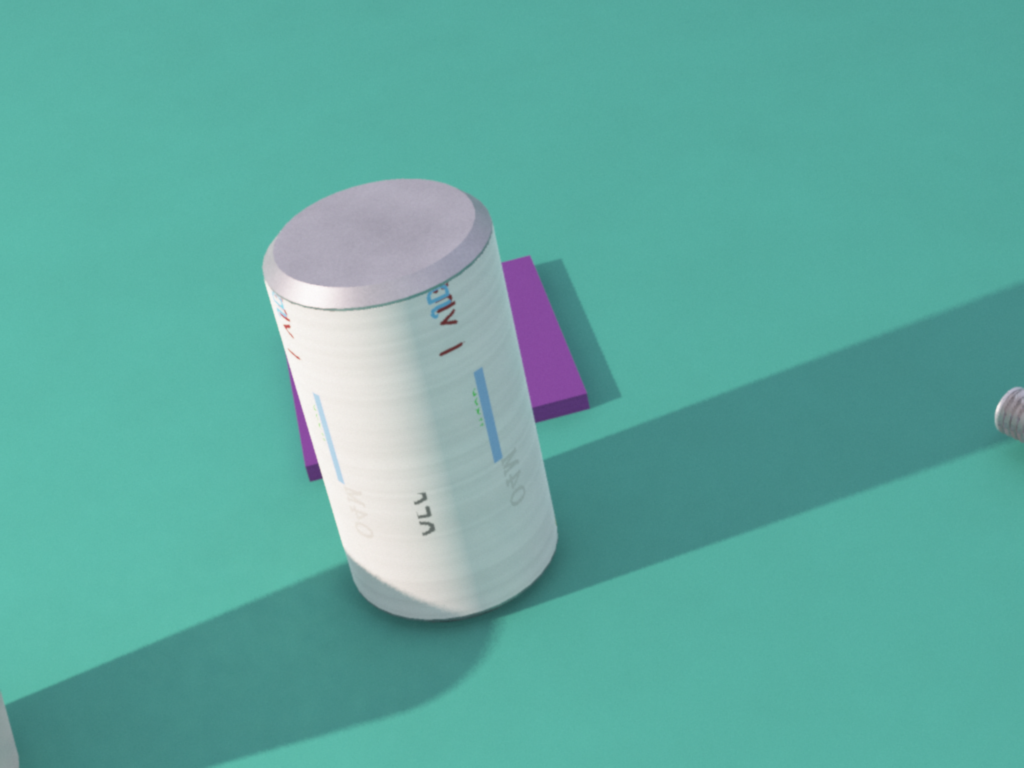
**Question:** Which of these is closer to the viewer: the point at (22,356) or the can @ (415,396)? Reply in plain English.
**Answer:** The can @ (415,396) is closer.

**Question:** Which of these is closer to the viewer: the point at (7,722) or the point at (529,341)? Reply in plain English.
**Answer:** The point at (7,722) is closer.

**Question:** Please tell me the depth of the point at (266,279) as seen from the camera. Roughly is fine. Reply in plain English.
**Answer:** About 53 cm from the camera.

**Question:** Between the can @ (415,396) and the point at (529,341), how far is it? Roughly is fine. Reply in plain English.
**Answer:** ~16 cm

